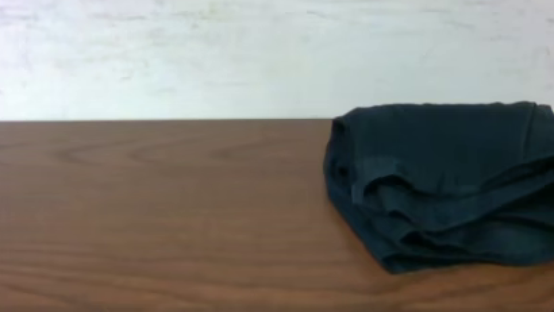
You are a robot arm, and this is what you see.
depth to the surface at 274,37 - 57.5cm
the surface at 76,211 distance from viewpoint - 45.0cm
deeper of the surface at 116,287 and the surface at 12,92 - The surface at 12,92
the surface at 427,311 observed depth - 29.8cm
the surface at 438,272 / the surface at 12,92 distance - 61.7cm
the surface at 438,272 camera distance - 33.1cm
